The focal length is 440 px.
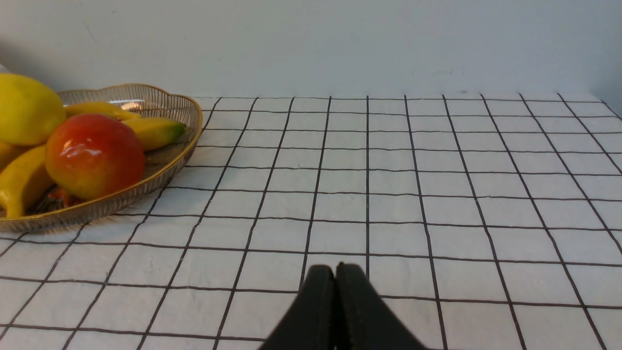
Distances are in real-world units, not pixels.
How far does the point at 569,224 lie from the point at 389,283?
16.0cm

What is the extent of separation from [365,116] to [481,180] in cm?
16.6

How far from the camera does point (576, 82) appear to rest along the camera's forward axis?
540mm

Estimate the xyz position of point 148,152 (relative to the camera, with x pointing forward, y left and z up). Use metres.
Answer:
(0.467, 0.181, 0.032)

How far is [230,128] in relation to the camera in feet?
1.688

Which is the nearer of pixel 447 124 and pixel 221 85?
pixel 447 124

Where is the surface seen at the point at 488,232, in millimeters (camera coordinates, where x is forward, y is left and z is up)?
(351, -134, -39)

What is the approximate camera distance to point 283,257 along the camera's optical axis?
339 mm

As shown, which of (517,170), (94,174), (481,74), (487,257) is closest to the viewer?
(487,257)

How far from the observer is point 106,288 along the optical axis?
1.056 ft

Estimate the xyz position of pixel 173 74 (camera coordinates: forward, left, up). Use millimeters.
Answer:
(570, 189, 140)

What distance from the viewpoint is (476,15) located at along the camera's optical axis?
0.496m

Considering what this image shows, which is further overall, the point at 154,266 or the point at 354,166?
the point at 354,166

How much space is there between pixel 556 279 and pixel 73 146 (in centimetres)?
38.0

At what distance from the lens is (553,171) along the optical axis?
0.416 m

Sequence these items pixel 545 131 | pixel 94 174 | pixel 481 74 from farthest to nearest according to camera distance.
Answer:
pixel 481 74, pixel 545 131, pixel 94 174

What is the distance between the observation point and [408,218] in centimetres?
36.9

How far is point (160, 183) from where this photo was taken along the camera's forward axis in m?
0.402

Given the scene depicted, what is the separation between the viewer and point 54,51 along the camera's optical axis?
0.562 meters

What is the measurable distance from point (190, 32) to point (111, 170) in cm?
23.7

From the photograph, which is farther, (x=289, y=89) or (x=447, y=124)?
(x=289, y=89)

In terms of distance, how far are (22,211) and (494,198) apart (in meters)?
0.399

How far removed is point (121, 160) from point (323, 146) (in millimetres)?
198
